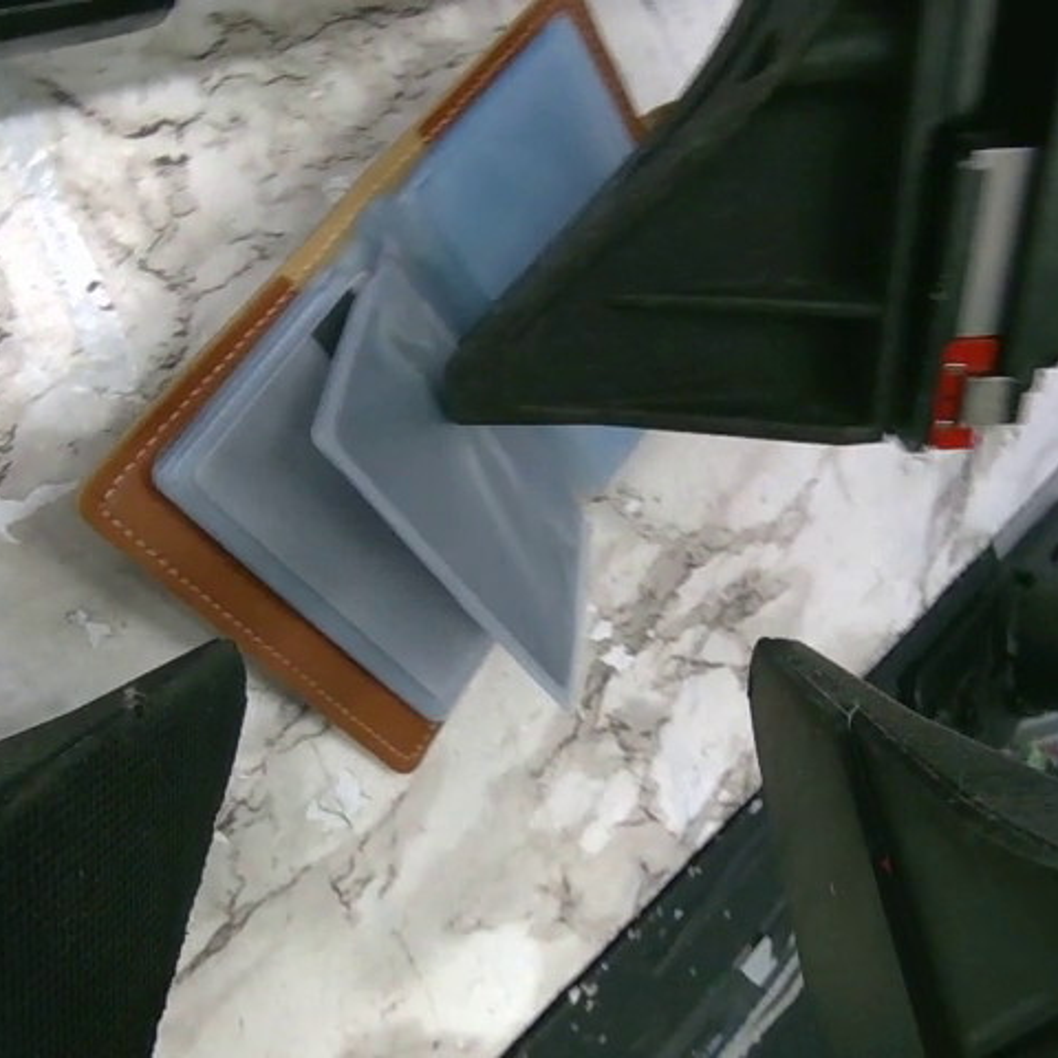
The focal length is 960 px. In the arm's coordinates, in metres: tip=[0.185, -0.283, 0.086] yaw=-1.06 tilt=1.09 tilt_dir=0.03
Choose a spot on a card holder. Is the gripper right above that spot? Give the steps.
Card holder: pixel (283, 519)
Spot straight below the gripper: (325, 641)
Offset right in the picture ≈ -0.013 m
Offset up in the picture ≈ 0.023 m
Picture right, in the arm's axes = (cos(yaw), sin(yaw)) = (cos(-1.06), sin(-1.06)) = (0.489, -0.872)
Picture up, in the arm's axes = (-sin(yaw), cos(yaw)) = (0.872, 0.489)
Move = offset right × picture right + offset up × picture up = -0.013 × (0.489, -0.872) + 0.023 × (0.872, 0.489) = (0.014, 0.023) m
New position = tip + move = (0.185, -0.283) + (0.014, 0.023) = (0.199, -0.260) m
Length of the move = √(0.014² + 0.023²) = 0.027 m
Lined up (within 0.02 m)? 0.027 ≥ 0.02, so no
